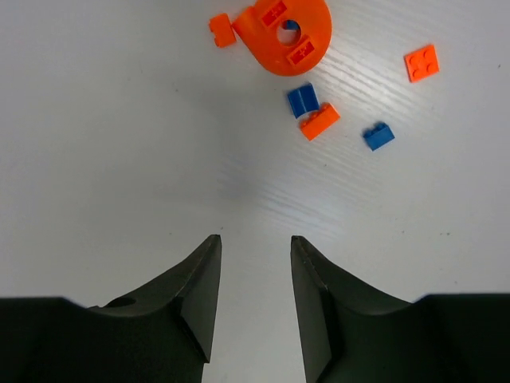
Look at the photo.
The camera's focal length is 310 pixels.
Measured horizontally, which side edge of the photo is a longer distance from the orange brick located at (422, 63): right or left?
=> left
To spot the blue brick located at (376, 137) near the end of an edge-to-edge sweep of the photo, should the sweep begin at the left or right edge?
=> left
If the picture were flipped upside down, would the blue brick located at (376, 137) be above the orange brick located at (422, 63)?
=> yes
